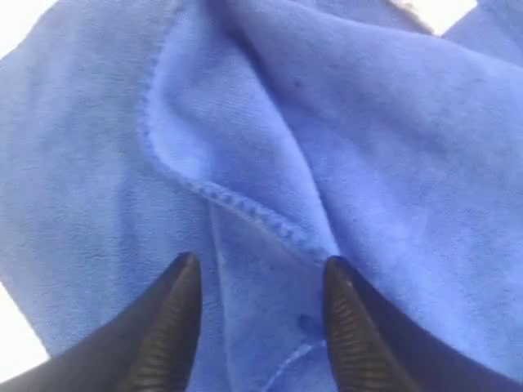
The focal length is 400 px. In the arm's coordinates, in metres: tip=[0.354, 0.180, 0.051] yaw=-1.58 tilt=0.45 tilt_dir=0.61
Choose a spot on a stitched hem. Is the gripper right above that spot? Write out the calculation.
Stitched hem: at (245, 207)
Going straight down, the gripper lands at: (278, 267)
Offset right in the picture ≈ -0.010 m
Offset up in the picture ≈ 0.021 m
Picture right, in the arm's axes = (cos(yaw), sin(yaw)) = (cos(-1.58), sin(-1.58)) = (-0.009, -1.000)
Picture up, in the arm's axes = (-sin(yaw), cos(yaw)) = (1.000, -0.009)
Move = offset right · picture right + offset up · picture up = -0.010 · (-0.009, -1.000) + 0.021 · (1.000, -0.009) = (0.021, 0.010) m
Goal = tip + move = (0.354, 0.180) + (0.021, 0.010) = (0.375, 0.190) m
Length of the move = √(0.021² + 0.010²) = 0.023 m
Lined up (within 0.02 m)? 0.023 ≥ 0.02, so no
